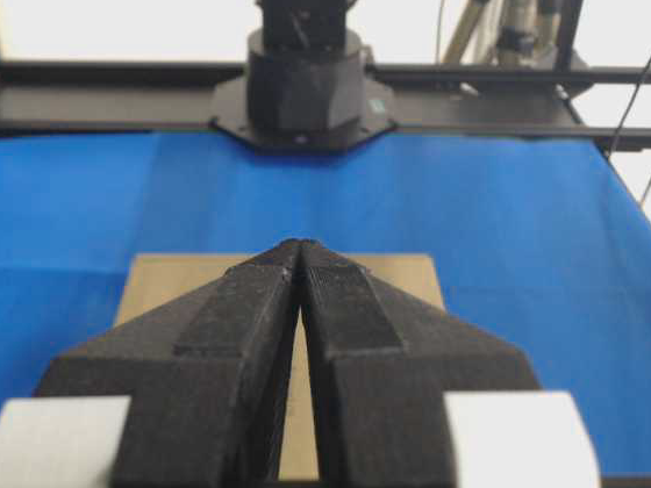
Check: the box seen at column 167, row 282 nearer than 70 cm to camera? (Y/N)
Y

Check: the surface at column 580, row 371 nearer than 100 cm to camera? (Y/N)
Y

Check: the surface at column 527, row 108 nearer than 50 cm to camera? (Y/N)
N

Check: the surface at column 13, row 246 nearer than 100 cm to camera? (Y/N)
Y

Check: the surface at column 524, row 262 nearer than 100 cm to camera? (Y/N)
Y

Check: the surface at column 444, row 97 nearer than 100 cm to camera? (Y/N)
Y

